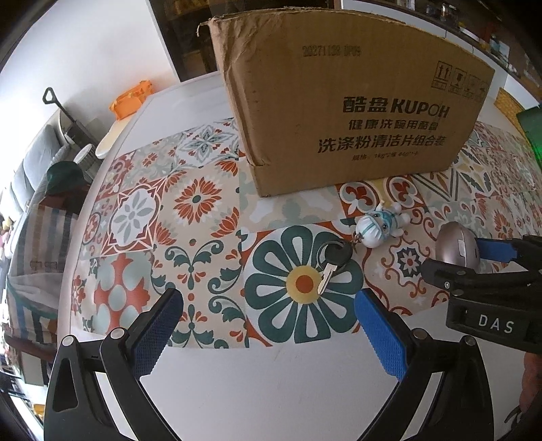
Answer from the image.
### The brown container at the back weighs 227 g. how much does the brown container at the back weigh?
It weighs 227 g.

### In this image, is the black-headed key at (333, 261) over 20 cm away from the camera? Return JSON.
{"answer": false}

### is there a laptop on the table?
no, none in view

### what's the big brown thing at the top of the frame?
a cardboard box

### In this picture, how far from the camera is the point at (107, 323)? Use cm. Return JSON.
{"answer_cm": 15.0}

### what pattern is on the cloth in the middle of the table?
It has a floral print with flowers, stems and leaves.

